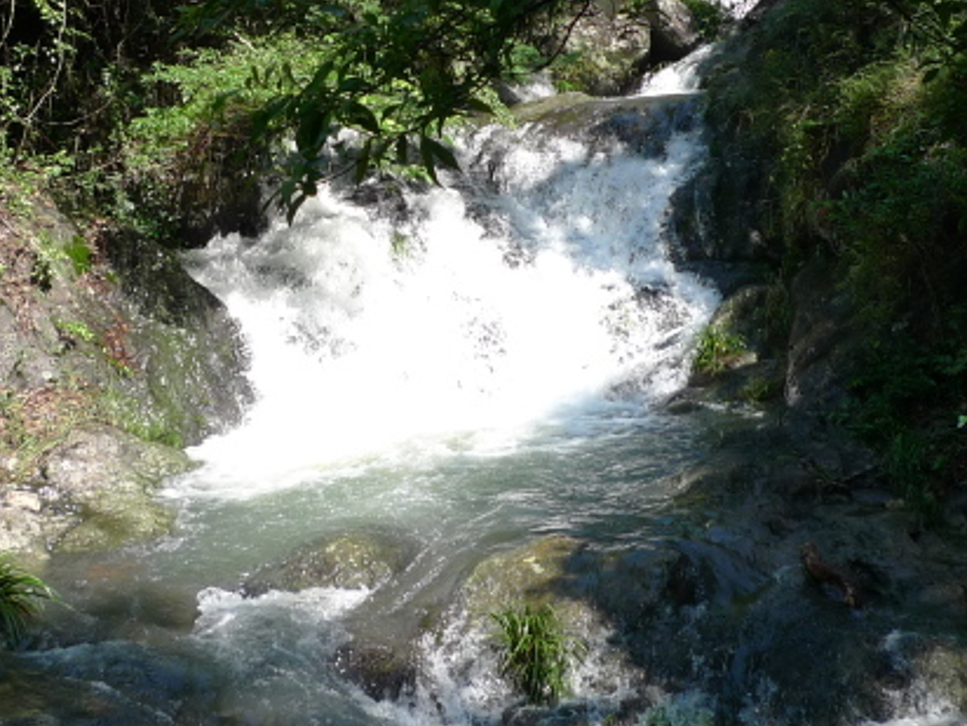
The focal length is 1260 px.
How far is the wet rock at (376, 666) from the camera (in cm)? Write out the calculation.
Edges: (334, 663), (417, 680)
Actual size ≈ 37.8 cm
Size in the image = √((417 - 334)² + (680 - 663)²) = 85 px
Depth = focal length × actual size / size in the image = 1260 × 37.8 / 85 = 560.3 cm
